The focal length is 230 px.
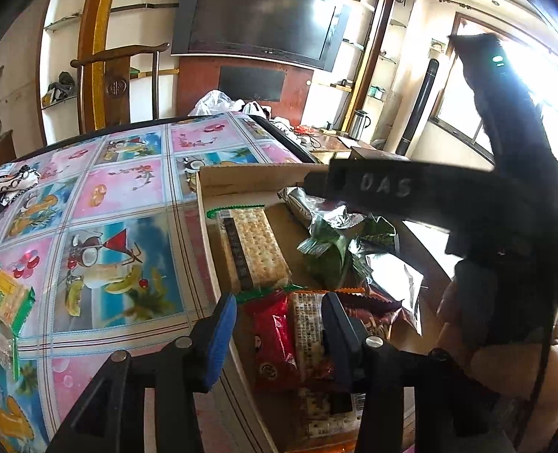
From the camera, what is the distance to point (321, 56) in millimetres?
1410

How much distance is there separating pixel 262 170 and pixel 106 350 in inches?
9.79

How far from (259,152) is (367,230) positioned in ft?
0.772

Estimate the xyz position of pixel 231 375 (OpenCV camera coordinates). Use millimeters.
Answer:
(-32, 101, 129)

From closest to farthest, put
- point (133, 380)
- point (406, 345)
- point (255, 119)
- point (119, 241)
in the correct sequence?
point (133, 380) → point (406, 345) → point (119, 241) → point (255, 119)

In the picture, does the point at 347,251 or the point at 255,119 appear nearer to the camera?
the point at 347,251

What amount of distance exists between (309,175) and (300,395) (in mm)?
147

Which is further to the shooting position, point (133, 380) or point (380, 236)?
point (380, 236)

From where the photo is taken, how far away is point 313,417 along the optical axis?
0.097 meters

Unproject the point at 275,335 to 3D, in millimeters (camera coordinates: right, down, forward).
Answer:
(-2, 68, 132)

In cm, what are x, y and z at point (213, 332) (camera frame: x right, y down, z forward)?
(-2.5, 4.1, 7.9)

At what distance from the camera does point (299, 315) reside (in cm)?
14.7

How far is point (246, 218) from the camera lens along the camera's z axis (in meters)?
0.215

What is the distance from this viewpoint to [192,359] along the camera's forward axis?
66 mm

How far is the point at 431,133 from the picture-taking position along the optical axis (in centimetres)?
221.3

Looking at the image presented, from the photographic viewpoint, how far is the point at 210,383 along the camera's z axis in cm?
6.1

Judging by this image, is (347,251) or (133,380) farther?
(347,251)

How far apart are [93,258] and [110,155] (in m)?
0.252

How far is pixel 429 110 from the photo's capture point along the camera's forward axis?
1.996 meters

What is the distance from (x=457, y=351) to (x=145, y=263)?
0.234 m

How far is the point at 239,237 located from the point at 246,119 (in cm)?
38.6

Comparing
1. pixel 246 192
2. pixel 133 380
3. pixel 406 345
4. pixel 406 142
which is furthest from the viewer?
pixel 406 142

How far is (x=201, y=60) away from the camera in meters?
1.126
